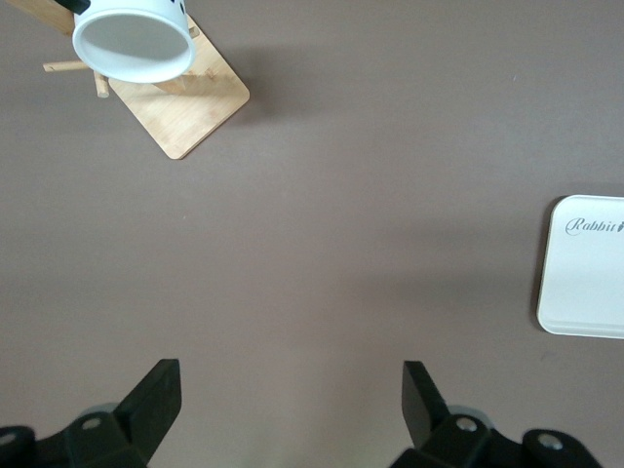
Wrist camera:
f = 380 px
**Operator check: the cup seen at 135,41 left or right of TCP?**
Left.

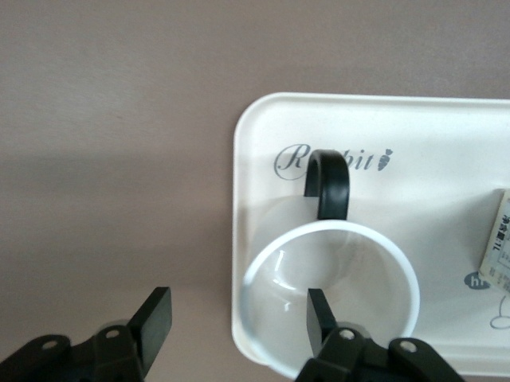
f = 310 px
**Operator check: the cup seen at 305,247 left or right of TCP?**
Right.

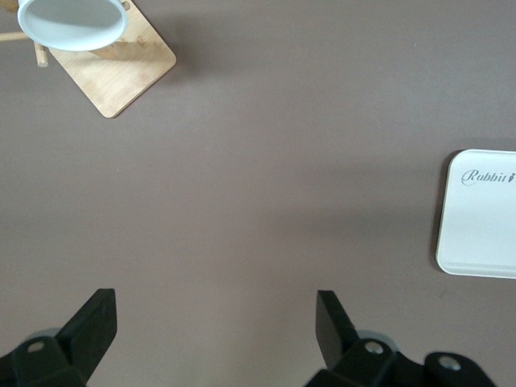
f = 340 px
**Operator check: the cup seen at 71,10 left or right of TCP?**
Left.

